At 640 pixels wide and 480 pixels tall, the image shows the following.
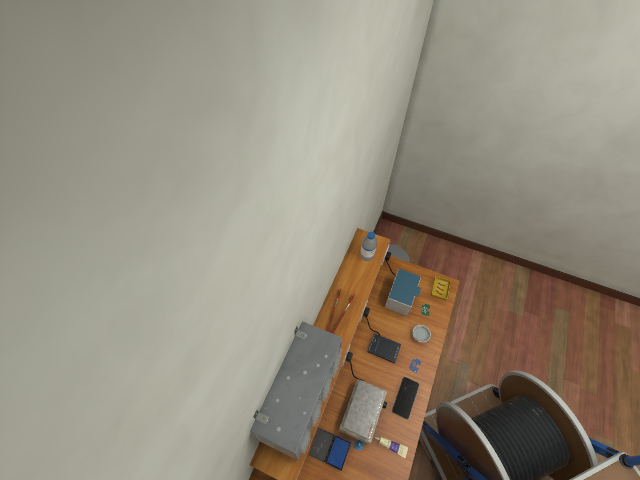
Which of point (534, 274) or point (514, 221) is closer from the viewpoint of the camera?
point (514, 221)

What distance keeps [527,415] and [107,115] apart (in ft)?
6.87

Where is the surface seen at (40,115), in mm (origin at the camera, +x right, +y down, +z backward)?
(-186, -83, -260)

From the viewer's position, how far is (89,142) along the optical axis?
304 millimetres

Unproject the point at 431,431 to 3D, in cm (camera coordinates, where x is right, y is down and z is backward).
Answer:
(59.8, 102.7, -209.2)

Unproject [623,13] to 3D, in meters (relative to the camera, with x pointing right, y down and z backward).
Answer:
(1.207, -0.901, -1.552)

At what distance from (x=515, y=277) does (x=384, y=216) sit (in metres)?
1.07

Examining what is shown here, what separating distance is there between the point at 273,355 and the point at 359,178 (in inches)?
29.99

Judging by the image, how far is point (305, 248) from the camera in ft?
3.61

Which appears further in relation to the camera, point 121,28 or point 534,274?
point 534,274

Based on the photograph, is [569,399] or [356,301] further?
[569,399]

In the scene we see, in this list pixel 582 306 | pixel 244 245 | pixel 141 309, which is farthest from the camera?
pixel 582 306

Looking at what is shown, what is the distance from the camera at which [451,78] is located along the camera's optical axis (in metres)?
2.04

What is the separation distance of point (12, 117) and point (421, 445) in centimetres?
253.8

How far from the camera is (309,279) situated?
1308 millimetres

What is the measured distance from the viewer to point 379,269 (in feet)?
6.77

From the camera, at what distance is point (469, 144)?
7.589 feet

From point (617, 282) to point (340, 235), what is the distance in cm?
229.2

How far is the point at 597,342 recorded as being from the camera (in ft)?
8.67

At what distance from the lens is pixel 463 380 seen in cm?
249.3

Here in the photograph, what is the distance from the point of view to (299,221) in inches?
37.26

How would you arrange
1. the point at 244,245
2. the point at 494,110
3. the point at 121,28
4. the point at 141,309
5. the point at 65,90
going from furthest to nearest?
the point at 494,110 > the point at 244,245 > the point at 141,309 > the point at 121,28 > the point at 65,90

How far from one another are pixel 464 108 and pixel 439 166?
46.0 centimetres
